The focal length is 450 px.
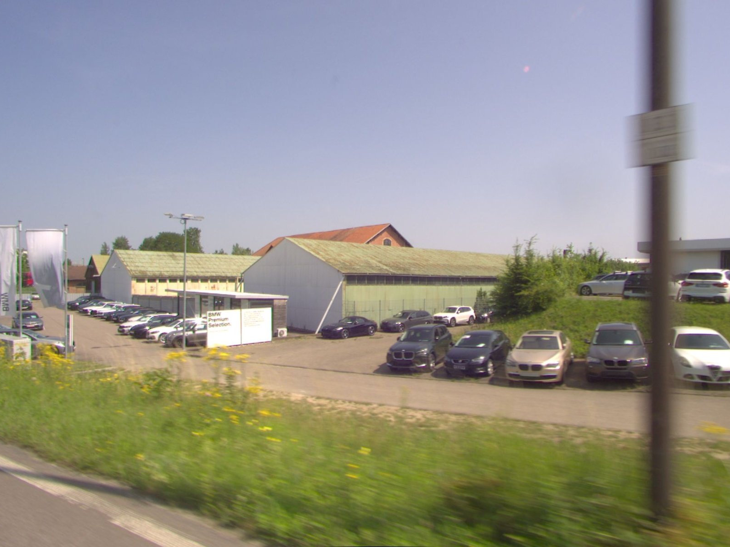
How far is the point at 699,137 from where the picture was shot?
6.51 ft

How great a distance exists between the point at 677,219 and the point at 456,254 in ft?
168

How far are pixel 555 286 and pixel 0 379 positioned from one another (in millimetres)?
22814

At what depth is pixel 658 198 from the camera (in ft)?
6.92

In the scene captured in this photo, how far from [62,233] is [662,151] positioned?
23386mm

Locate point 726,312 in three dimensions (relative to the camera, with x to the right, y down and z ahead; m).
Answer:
(14.89, 1.55, 18.07)

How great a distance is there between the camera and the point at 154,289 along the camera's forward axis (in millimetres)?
60932

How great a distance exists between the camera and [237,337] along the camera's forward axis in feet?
87.6

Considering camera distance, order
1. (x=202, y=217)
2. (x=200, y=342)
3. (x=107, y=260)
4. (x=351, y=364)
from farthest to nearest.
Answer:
(x=107, y=260) > (x=200, y=342) > (x=202, y=217) > (x=351, y=364)

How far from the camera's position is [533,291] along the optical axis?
23.3 meters

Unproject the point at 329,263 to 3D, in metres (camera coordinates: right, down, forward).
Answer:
(-2.83, -0.71, 35.47)

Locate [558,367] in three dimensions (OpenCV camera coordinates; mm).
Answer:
(6309, 2944, 14395)

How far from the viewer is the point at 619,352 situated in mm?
13908

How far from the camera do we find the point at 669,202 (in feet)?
6.80

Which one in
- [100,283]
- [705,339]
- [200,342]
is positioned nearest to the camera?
[705,339]

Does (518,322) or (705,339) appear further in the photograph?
(518,322)

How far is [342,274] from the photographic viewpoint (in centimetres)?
3407

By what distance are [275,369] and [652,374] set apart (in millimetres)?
14003

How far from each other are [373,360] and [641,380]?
10611 millimetres

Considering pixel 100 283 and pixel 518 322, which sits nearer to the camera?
pixel 518 322

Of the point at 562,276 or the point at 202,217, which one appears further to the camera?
the point at 562,276

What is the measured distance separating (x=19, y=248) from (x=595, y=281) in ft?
101

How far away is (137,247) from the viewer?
68.9 meters
